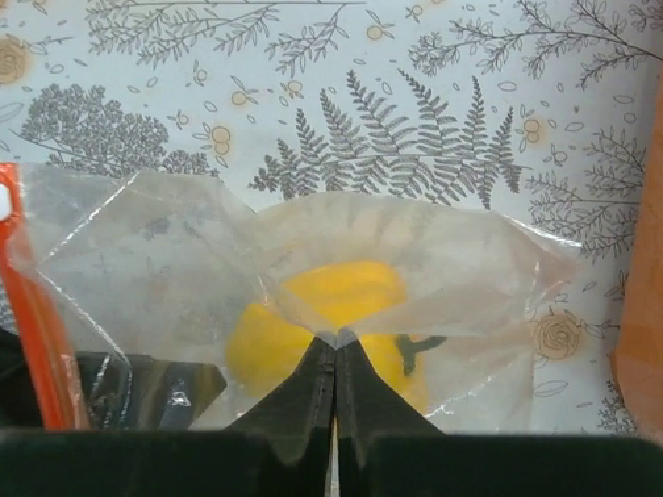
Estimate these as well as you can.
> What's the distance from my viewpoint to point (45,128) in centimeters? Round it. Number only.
32
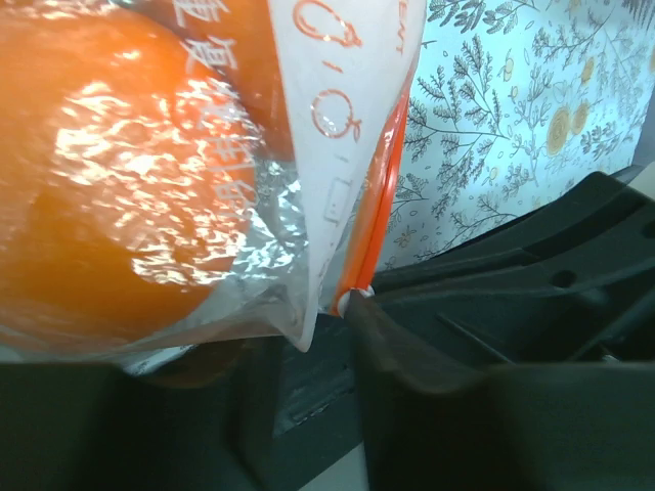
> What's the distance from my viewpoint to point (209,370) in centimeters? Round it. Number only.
7
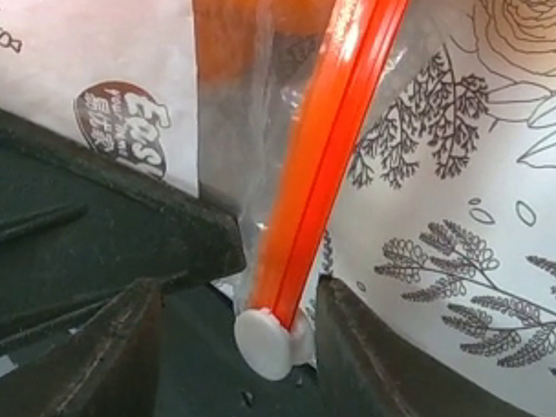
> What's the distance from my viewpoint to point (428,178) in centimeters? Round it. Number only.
16
